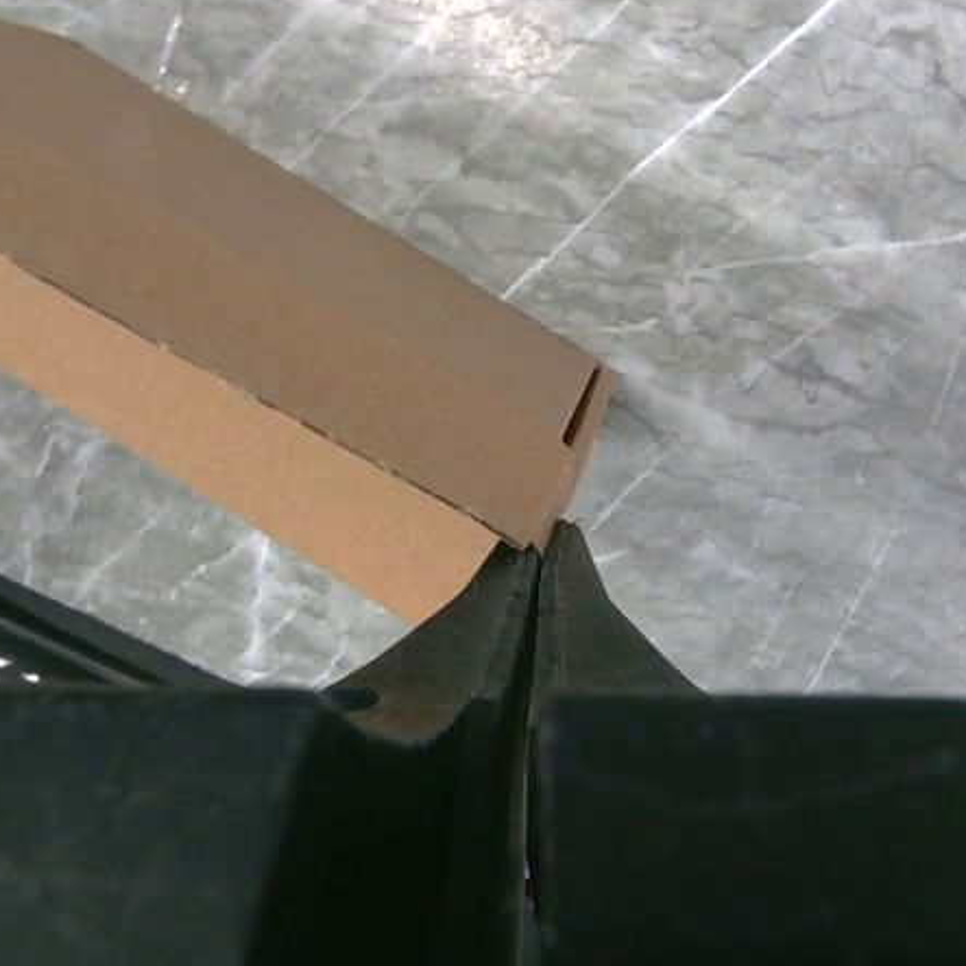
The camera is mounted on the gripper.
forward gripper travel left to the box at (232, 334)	3.1 centimeters
